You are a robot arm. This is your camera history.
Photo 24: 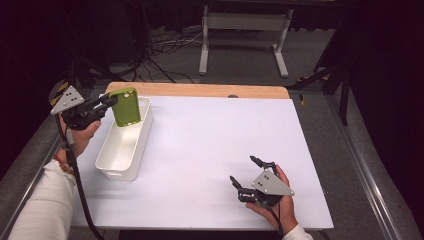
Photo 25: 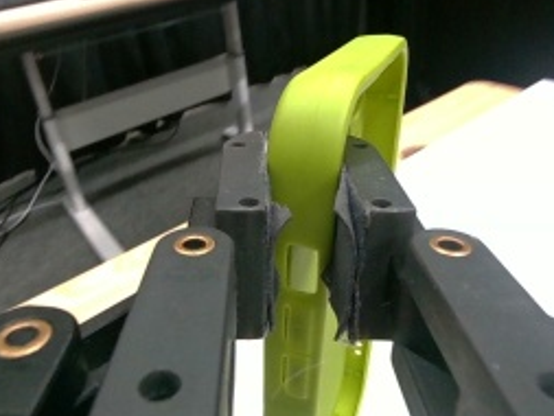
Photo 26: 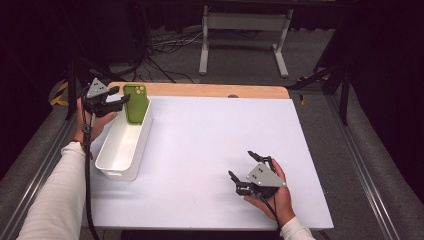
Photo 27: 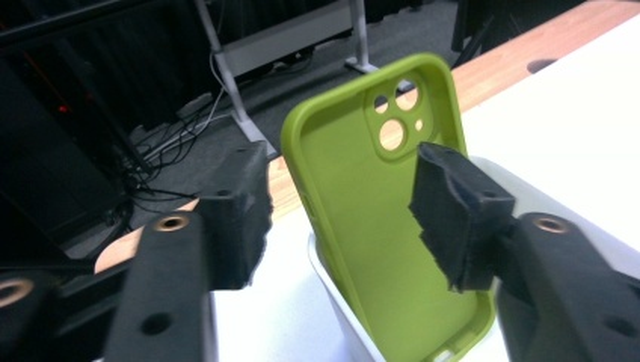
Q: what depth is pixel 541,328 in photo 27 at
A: roughly 0.06 metres
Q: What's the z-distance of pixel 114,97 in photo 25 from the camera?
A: roughly 1.69 metres
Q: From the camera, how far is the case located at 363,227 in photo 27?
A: roughly 0.14 metres
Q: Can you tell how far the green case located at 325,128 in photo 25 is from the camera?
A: roughly 0.10 metres
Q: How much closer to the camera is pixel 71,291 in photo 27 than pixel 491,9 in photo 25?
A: 1.31 metres
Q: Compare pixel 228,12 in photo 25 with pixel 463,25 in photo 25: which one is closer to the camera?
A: pixel 463,25 in photo 25
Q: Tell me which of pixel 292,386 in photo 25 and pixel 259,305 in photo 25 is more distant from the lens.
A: pixel 292,386 in photo 25
